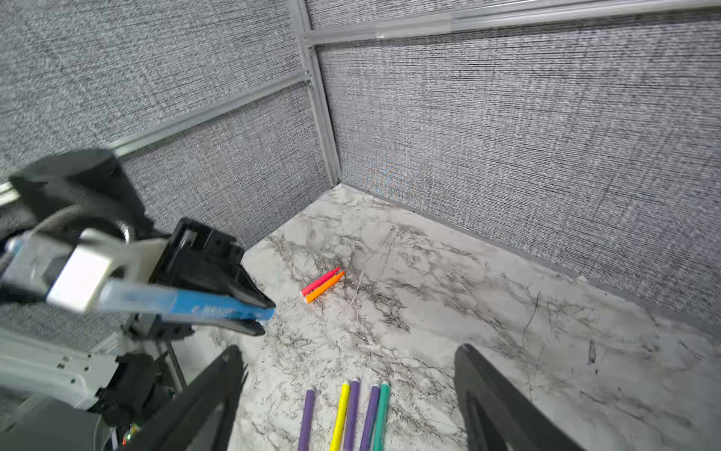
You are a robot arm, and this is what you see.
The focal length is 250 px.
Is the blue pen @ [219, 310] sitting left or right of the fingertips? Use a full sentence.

With the gripper as reference, the blue pen @ [219, 310] sits to the left.

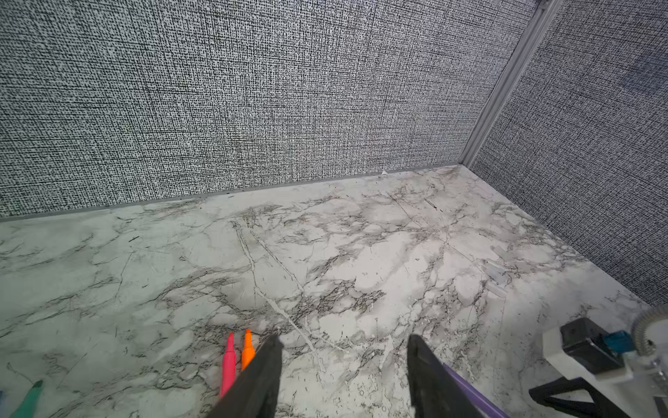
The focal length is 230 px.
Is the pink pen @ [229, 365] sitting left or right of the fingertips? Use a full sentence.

With the gripper as reference, the pink pen @ [229, 365] sits to the left.

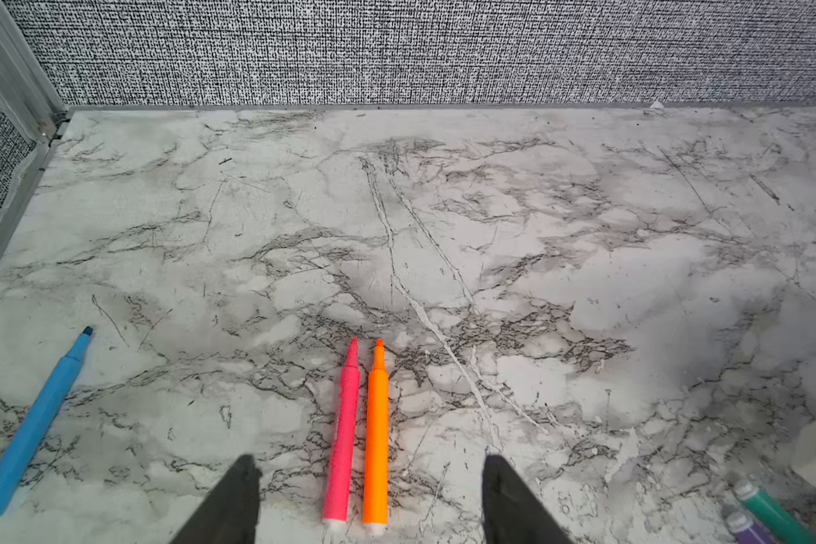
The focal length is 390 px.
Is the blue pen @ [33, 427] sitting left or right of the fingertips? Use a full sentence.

With the gripper as reference, the blue pen @ [33, 427] sits to the left.

